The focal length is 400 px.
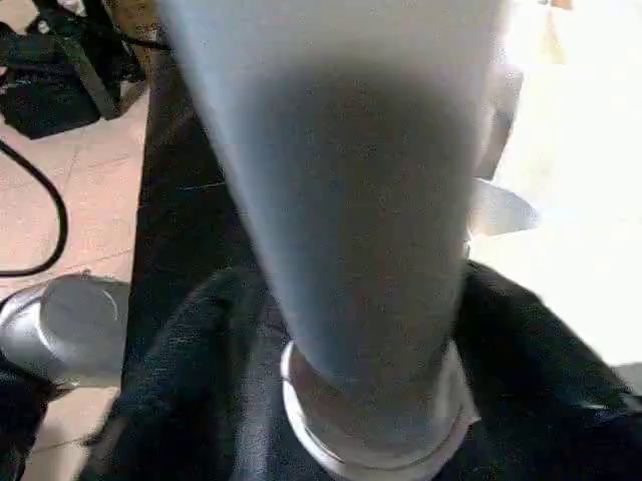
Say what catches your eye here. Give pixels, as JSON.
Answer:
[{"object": "socket collar", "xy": [376, 441]}, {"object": "leg", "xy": [351, 201]}]

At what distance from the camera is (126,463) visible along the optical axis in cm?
5.6
